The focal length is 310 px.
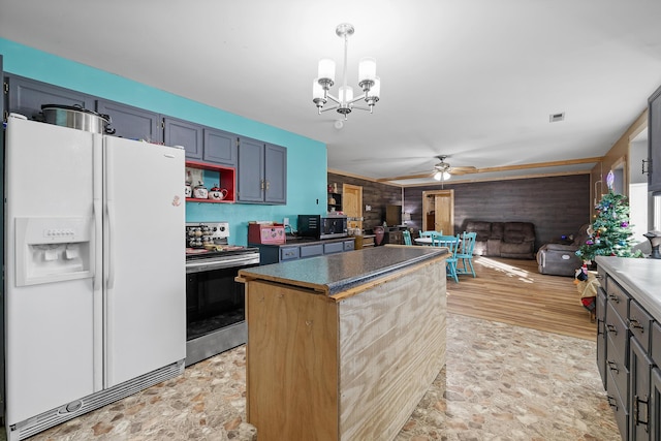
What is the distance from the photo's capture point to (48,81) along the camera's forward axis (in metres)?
2.30

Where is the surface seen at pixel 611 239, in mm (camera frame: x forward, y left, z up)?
(3441, -3140, -207)

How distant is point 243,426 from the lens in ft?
6.01

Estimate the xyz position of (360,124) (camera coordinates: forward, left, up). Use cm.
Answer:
(409, -40, 127)

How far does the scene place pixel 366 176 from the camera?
8.53m

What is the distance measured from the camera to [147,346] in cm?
220

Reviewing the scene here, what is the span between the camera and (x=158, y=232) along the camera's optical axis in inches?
89.4

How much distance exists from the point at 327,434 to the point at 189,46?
2543 millimetres

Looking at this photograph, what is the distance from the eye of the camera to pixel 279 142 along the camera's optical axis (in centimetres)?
422

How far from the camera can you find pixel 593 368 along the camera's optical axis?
2.44 metres

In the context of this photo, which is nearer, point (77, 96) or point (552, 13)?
point (552, 13)

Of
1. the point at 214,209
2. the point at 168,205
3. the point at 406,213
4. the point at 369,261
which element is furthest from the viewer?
the point at 406,213

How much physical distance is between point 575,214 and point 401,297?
8791mm

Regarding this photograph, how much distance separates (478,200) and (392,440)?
8960 mm

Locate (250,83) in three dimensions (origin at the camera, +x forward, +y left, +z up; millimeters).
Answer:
(2807, 728, 1250)

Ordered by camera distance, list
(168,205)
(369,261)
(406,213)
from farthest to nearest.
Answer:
(406,213) → (168,205) → (369,261)

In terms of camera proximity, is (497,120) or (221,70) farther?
(497,120)

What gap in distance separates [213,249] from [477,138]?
4155mm

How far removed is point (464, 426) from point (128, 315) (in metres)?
2.25

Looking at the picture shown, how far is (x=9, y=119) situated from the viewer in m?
1.67

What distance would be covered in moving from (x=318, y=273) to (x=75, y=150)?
5.57 feet

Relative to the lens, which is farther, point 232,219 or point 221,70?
point 232,219

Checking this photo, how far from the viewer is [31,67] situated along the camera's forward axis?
7.32 ft
